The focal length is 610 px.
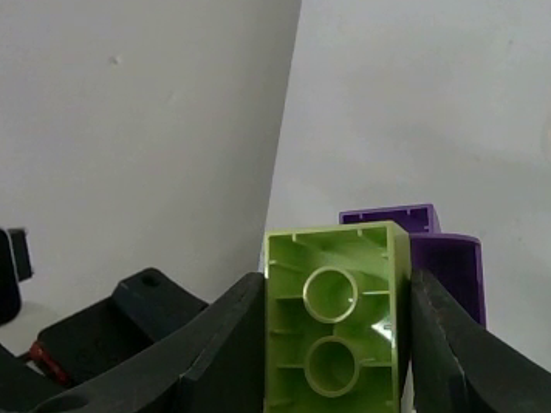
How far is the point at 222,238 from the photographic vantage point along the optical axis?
0.743 m

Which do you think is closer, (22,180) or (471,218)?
(471,218)

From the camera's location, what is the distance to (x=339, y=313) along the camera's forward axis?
134mm

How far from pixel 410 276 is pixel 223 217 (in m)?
0.607

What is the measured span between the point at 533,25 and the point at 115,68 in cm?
46.3

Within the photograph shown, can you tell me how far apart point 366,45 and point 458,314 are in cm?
41.4

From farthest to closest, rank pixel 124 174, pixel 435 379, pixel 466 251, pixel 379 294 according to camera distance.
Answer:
pixel 124 174, pixel 466 251, pixel 379 294, pixel 435 379

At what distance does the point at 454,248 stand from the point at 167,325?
0.134 metres

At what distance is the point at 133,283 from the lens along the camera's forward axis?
10.86 inches

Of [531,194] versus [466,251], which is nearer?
[466,251]

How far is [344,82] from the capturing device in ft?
1.712

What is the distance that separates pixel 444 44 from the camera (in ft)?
1.272

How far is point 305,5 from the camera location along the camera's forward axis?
0.622 m

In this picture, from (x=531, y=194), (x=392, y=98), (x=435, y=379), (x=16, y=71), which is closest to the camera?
(x=435, y=379)

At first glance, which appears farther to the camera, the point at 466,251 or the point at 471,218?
the point at 471,218

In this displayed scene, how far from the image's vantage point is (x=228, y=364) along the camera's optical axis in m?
0.100

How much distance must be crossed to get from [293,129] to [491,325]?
34.7 cm

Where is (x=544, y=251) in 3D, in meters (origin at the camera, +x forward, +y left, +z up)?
(0.293, -0.135, -0.023)

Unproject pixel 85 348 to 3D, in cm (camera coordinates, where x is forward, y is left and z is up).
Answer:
(25.6, 7.5, -5.7)

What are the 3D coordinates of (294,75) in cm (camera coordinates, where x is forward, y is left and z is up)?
(63.3, -2.1, 13.5)

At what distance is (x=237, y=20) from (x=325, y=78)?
6.98 inches

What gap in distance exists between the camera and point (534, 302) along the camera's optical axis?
0.971 feet

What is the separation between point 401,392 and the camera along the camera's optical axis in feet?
0.415
